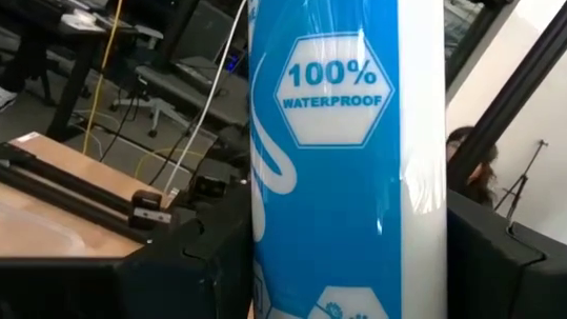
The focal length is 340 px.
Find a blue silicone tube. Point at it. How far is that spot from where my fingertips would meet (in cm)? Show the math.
Where the fingertips would meet: pixel (332, 193), depth ≈ 11.0 cm
Blue silicone tube: pixel (347, 94), depth ≈ 6.3 cm
Ahead = object depth − fingertip depth = 6.3 − 11.0 = -4.7 cm
Right of the fingertips ≈ -0.1 cm
Down from the fingertips ≈ -2.6 cm
Total distance = √(ahead² + right² + down²) = √((-4.7)² + (-0.1)² + (-2.6)²) = 5.4 cm
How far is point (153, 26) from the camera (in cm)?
277.0
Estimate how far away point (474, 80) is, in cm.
266.7
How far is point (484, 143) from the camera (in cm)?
53.1
